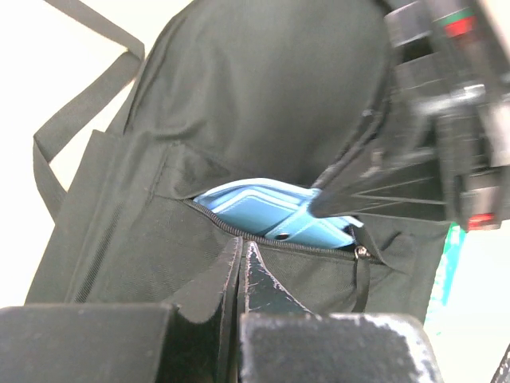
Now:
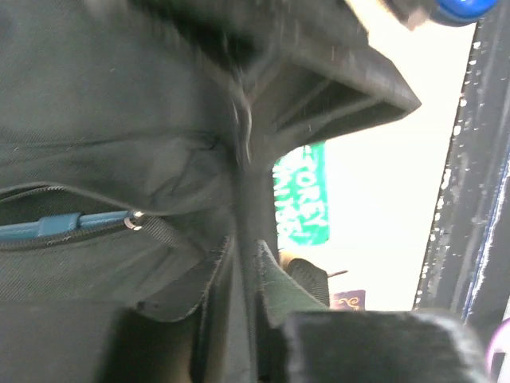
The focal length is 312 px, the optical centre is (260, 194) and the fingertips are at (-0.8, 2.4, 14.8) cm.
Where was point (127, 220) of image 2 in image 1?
[355, 250]
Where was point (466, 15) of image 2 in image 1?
out of view
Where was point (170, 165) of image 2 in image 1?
[382, 232]
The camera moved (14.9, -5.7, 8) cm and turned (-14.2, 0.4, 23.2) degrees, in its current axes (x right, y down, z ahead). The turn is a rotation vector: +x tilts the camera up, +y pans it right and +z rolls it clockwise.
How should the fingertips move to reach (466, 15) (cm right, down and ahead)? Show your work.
Match in image 1: out of view, so can't triangulate
Estimated depth ≈ 22.3 cm
Right of the camera ≈ 15.0 cm
Down from the camera ≈ -12.9 cm
Offset = (right, down, depth) − fingertips = (15.0, -12.9, 22.3) − (-0.8, 2.4, 14.8) = (15.8, -15.3, 7.5) cm
Would closing now pinch that exact spot? no
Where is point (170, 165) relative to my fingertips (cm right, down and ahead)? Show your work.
Match in image 1: (382, 232)
Lens distortion: small
With the camera's turn undone = (382, 232) rotated by (14.2, -0.4, -23.2) degrees = (371, 105)
Shift in x = 371 − 170 = 201 px
Pixels from centre = 371 − 260 = 111 px
Depth = (focal length × move right − pixels from centre × move ahead) ÷ shift = (312 × 14.9 − 111 × 8) ÷ 201 = (4648.8 − 888) ÷ 201 = 3760.8 ÷ 201 = 18.7 cm
Right of the camera = (x − centre x) × depth ÷ focal length = (170 − 260) × 18.7 ÷ 312 = -5.4 cm
Down from the camera = (y − centre y) × depth ÷ focal length = (165 − 194) × 18.7 ÷ 312 = -1.7 cm
Offset = (right, down, depth) − fingertips = (-5.4, -1.7, 18.7) − (-0.8, 2.4, 14.8) = (-4.6, -4.1, 3.9) cm
Would closing now pinch that exact spot? no
